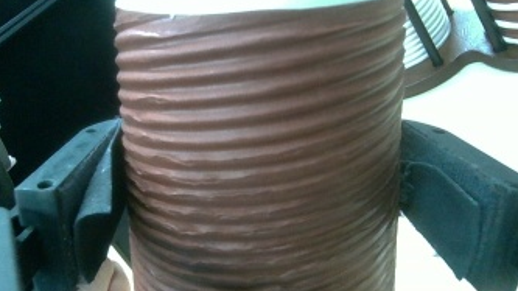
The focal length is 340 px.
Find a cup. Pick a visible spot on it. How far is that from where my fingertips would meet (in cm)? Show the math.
Where the fingertips would meet: at (254, 133), depth ≈ 11.2 cm
Cup: at (257, 143), depth ≈ 6.1 cm
Forward = object depth - fingertip depth = 6.1 - 11.2 = -5.1 cm
Right of the fingertips ≈ -0.4 cm
Down from the fingertips ≈ -0.1 cm
Straight-line distance = sqrt(forward^2 + right^2 + down^2) = sqrt((-5.1)^2 + (-0.4)^2 + (-0.1)^2) = 5.1 cm
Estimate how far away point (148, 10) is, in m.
0.06
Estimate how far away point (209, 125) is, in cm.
6.2
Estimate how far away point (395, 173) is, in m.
0.08
